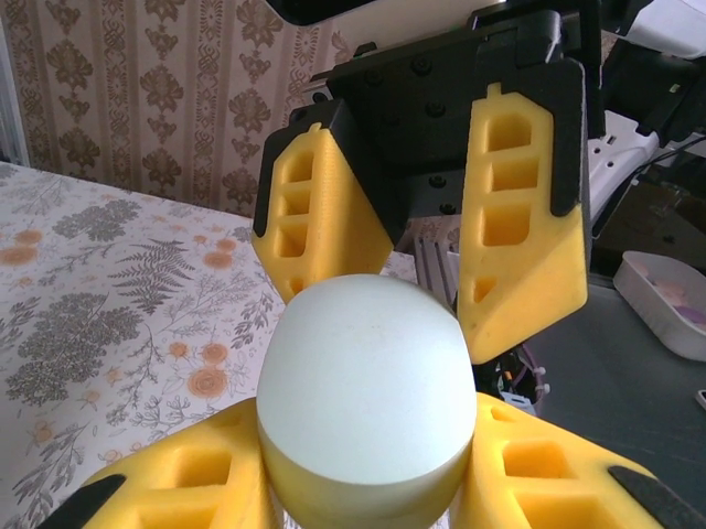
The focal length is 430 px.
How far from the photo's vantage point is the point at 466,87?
0.426 feet

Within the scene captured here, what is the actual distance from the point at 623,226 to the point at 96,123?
1.324 meters

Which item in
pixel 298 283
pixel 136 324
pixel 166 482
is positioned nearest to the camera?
pixel 166 482

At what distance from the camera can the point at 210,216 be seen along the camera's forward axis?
702 mm

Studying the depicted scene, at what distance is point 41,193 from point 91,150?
135 millimetres

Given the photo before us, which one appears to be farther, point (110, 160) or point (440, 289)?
point (110, 160)

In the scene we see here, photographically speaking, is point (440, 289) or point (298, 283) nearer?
point (298, 283)

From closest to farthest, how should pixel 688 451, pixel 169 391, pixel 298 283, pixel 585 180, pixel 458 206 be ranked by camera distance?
pixel 585 180 < pixel 298 283 < pixel 458 206 < pixel 169 391 < pixel 688 451

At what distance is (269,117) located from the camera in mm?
698

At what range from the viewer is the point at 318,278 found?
120 mm

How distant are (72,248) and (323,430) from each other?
0.622m

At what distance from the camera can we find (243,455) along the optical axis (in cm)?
6.7

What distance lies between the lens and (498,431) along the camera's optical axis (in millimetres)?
71

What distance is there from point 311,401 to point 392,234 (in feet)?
0.355

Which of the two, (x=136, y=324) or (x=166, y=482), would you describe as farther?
(x=136, y=324)

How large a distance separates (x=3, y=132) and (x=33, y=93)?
8.7cm

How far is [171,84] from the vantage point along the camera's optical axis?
674 millimetres

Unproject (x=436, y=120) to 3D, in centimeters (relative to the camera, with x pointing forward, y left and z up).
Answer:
(14.2, -2.6, 4.8)

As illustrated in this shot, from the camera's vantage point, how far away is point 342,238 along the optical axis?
0.133 metres

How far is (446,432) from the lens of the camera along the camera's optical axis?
0.218ft

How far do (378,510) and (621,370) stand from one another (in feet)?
2.320

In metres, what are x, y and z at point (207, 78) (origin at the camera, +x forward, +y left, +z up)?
(0.668, 0.233, 0.292)

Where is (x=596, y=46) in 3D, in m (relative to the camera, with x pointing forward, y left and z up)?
(0.121, -0.068, 0.062)
